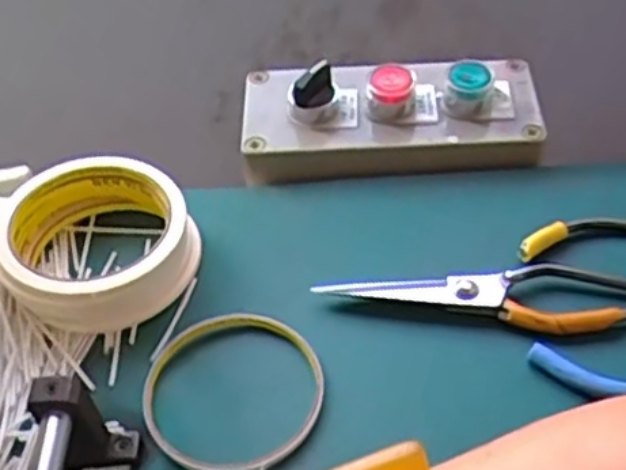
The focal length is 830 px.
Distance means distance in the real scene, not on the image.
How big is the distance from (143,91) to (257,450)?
1084 mm

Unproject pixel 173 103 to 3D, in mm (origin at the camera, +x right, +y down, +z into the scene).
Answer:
(-224, -211, 1347)

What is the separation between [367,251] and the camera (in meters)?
0.476

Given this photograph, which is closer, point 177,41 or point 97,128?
point 177,41

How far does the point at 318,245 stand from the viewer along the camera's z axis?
476 millimetres

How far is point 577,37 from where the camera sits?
2.907 ft

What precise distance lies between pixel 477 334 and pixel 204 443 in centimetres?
14.1

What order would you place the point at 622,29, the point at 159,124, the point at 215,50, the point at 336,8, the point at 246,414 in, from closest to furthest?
the point at 246,414 → the point at 622,29 → the point at 336,8 → the point at 215,50 → the point at 159,124

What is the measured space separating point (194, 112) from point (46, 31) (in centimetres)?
25.7

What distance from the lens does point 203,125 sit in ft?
4.368

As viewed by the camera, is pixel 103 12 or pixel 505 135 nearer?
pixel 505 135

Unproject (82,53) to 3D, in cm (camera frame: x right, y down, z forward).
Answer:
(-36.3, -28.6, 132.7)

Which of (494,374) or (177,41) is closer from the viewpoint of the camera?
(494,374)

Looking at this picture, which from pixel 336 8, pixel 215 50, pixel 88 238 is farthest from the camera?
pixel 215 50

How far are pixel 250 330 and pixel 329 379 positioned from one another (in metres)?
0.049

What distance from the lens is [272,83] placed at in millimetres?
517

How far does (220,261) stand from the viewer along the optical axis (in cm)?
45.0

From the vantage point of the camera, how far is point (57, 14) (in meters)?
1.269

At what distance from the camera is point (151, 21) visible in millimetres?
1195

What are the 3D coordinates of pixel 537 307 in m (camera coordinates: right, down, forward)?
(0.114, 0.037, 0.416)

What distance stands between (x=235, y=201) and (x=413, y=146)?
107 millimetres

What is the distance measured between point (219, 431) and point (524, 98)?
0.265m

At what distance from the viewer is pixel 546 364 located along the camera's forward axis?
0.382 meters
